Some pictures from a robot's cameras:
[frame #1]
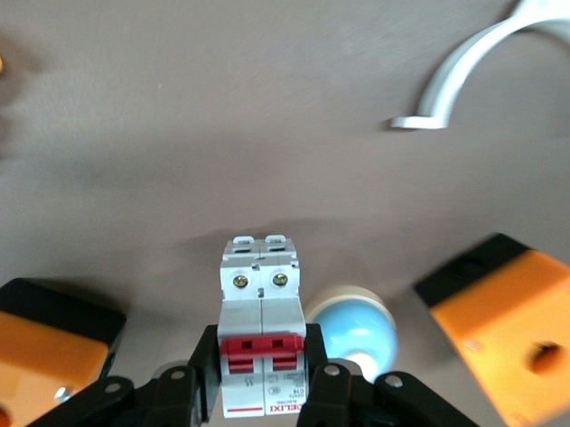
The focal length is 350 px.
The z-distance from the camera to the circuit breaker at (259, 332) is 13.9 centimetres.
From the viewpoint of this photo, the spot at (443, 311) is 20.6 centimetres away.
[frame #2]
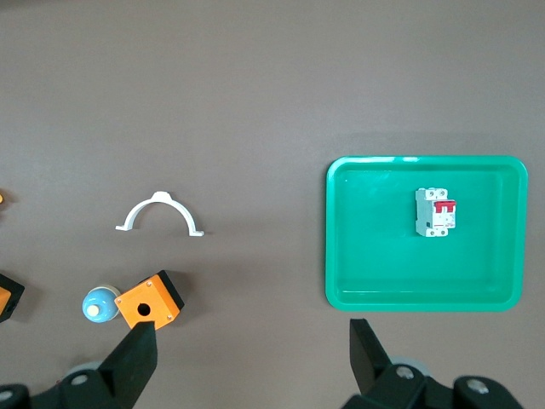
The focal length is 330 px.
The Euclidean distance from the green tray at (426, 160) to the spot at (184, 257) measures 44.9 centimetres.
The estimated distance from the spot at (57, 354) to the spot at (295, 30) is 72.7 centimetres.
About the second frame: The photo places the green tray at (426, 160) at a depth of 54.4 centimetres.
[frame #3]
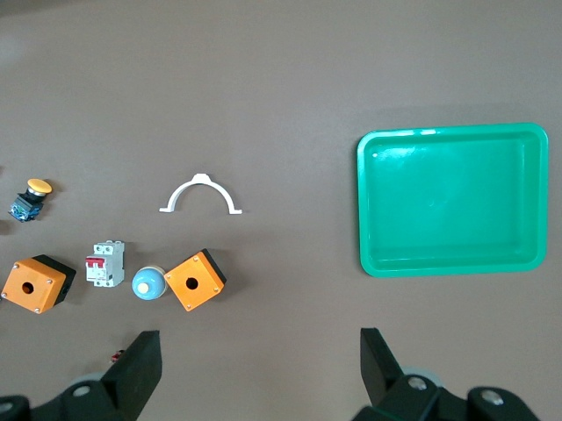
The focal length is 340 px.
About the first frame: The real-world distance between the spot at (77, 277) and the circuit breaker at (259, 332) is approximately 15.1 centimetres.
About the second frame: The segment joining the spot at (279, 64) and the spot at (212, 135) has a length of 16.7 centimetres.
